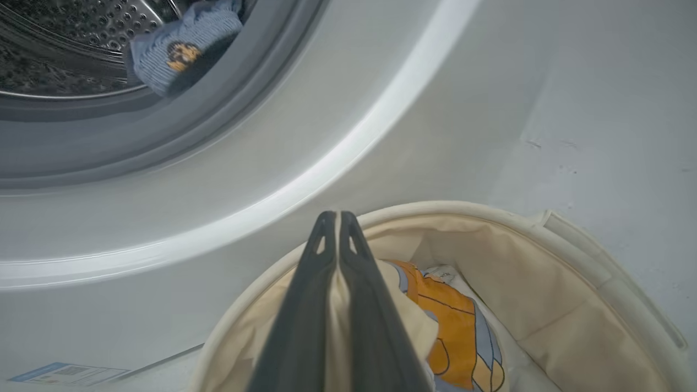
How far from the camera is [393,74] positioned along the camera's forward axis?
0.587ft

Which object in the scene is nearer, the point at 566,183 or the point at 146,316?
the point at 146,316

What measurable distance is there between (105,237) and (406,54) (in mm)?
262

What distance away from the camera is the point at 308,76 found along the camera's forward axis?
171mm

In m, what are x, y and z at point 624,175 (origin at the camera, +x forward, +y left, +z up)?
(0.471, -0.499, 0.037)

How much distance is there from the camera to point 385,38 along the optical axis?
166mm

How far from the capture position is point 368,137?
0.202 m

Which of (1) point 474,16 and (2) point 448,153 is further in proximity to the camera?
(2) point 448,153

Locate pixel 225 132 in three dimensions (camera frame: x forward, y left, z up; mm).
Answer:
(182, 84, 43)

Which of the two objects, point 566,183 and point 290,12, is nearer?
point 290,12

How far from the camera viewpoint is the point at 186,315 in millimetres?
315

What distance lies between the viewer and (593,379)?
18.1 centimetres

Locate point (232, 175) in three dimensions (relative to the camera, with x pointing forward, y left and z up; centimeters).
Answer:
(20.7, 9.0, 1.6)

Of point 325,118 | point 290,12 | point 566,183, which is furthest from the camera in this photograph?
point 566,183

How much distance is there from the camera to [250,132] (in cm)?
18.8

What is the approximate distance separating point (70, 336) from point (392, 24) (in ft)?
1.411

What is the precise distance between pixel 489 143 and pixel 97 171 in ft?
1.043

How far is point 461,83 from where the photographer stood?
19.3 centimetres

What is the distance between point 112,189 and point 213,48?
124mm

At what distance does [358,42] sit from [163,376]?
488 millimetres

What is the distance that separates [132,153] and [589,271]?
0.311 meters

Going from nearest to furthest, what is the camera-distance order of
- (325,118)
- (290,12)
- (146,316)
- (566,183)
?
(290,12), (325,118), (146,316), (566,183)

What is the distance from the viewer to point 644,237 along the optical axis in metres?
0.405
